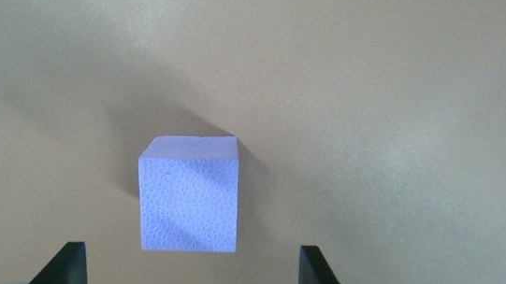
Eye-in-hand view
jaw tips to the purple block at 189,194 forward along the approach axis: 5 centimetres
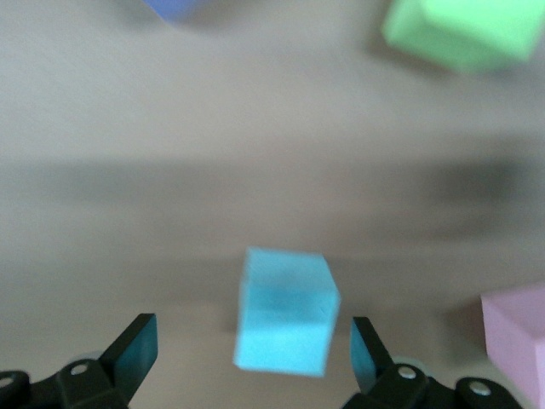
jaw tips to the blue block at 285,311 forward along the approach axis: 4 centimetres
